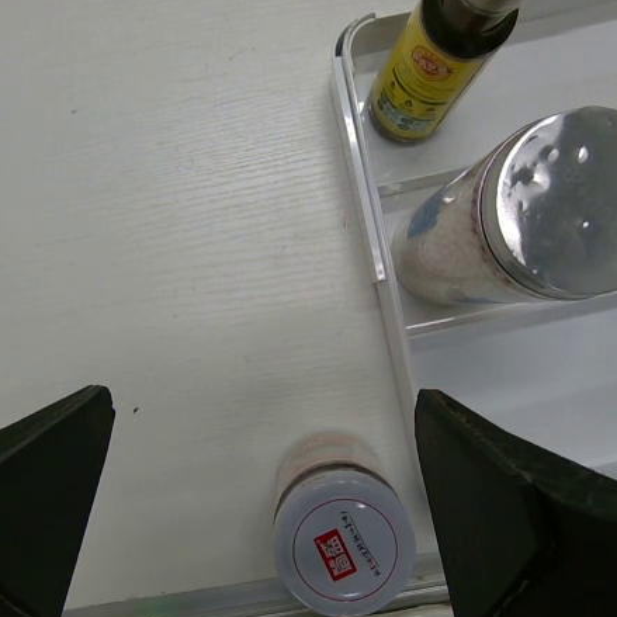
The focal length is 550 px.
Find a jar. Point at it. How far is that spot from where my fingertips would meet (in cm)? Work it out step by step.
Where the fingertips would meet: at (260, 400), depth ≈ 14.9 cm
Jar: at (567, 212), depth ≈ 16.4 cm
Forward = object depth - fingertip depth = 16.4 - 14.9 = 1.5 cm
Right of the fingertips ≈ 9.1 cm
Down from the fingertips ≈ -5.4 cm
Straight-line distance = √(forward² + right² + down²) = √(1.5² + 9.1² + (-5.4)²) = 10.7 cm
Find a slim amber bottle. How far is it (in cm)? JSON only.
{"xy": [451, 37], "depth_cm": 20.1}
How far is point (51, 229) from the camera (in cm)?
32.4
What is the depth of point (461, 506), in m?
0.11
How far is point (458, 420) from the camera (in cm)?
11.6
